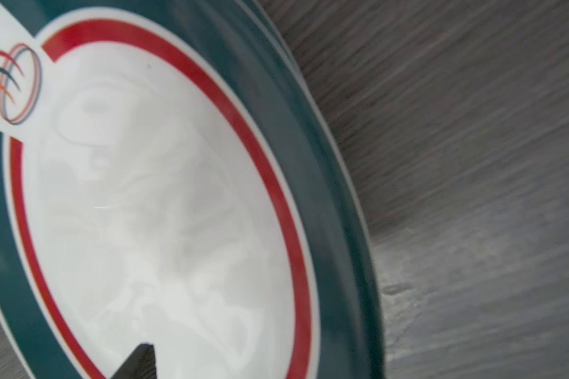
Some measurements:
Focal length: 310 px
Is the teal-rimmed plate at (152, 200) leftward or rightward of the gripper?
left
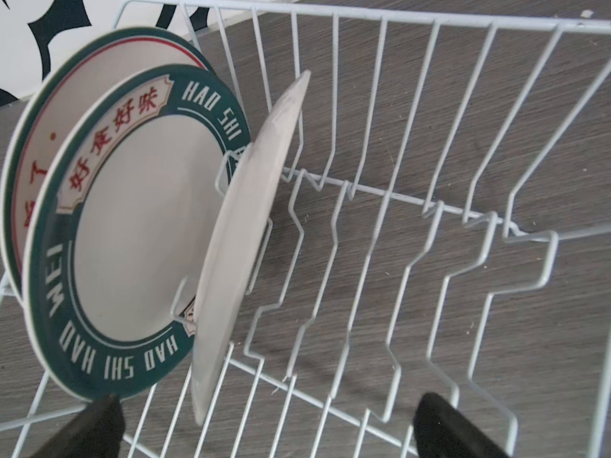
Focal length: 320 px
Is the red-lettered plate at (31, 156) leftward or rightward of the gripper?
left
